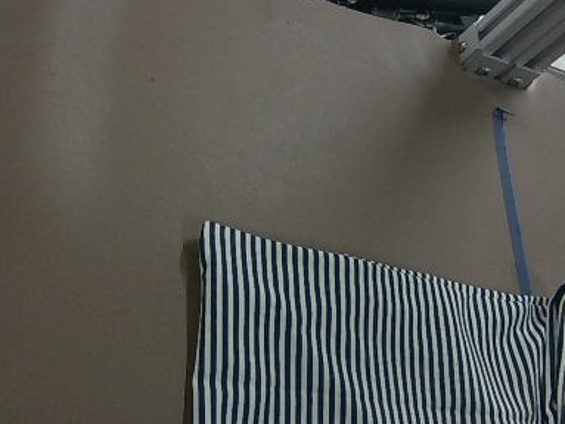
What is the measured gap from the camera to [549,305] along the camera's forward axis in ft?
1.583

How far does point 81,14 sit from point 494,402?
352 mm

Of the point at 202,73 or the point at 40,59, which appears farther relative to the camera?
the point at 202,73

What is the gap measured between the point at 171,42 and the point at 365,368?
238 mm

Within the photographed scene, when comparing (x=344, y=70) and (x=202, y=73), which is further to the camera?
(x=344, y=70)

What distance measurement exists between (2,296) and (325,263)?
0.611ft

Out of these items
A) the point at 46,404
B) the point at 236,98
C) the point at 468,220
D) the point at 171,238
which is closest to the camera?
the point at 46,404

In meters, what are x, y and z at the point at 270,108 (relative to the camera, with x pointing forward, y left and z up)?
(0.457, 0.008, 0.069)

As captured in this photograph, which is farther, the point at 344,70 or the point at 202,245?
the point at 344,70

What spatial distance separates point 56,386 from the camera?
1.082 feet

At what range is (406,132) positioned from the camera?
50.1cm

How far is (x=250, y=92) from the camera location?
17.90 inches

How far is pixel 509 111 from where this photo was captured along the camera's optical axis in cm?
56.1

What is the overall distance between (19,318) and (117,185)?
92 mm

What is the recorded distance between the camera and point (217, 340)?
375 millimetres

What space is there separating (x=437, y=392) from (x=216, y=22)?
278 millimetres

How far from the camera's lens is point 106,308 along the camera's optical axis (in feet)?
1.166

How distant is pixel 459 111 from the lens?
53.4 centimetres

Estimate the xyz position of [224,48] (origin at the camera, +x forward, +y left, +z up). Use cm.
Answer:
(46.1, 3.9, 11.2)

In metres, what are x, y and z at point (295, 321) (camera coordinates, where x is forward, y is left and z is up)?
(0.399, -0.007, -0.062)

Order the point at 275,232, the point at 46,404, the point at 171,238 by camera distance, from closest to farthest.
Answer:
the point at 46,404, the point at 171,238, the point at 275,232

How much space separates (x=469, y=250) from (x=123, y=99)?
0.833 feet

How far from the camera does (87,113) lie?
39.6 cm
